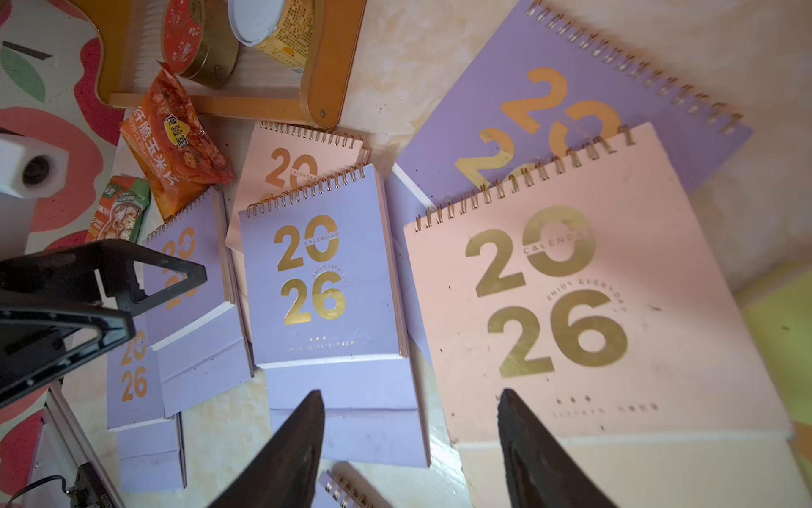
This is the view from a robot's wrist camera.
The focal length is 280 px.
Question: Is it a move to the right to line the TCP up with the round tin at (198, 43)? (yes/no)
Answer: No

Question: need to line the fingers up with the orange snack packet at (182, 161), which way, left or right?
Answer: To bring the tool in line with the orange snack packet at (182, 161), nudge it left.

Question: Estimate depth: the orange snack packet at (182, 161). In meters, please.
Answer: From the lens, the orange snack packet at (182, 161) is about 0.321 metres away.

